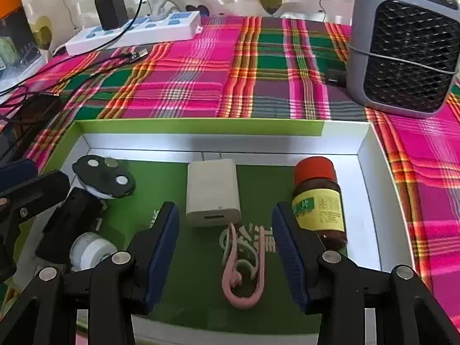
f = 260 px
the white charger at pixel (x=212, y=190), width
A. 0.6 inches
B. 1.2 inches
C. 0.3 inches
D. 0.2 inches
B. 1.2 inches
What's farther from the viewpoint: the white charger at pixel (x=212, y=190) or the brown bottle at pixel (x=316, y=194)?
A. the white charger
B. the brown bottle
A. the white charger
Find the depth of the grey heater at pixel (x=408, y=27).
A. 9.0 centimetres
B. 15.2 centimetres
B. 15.2 centimetres
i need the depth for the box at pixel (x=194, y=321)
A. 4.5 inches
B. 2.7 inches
A. 4.5 inches
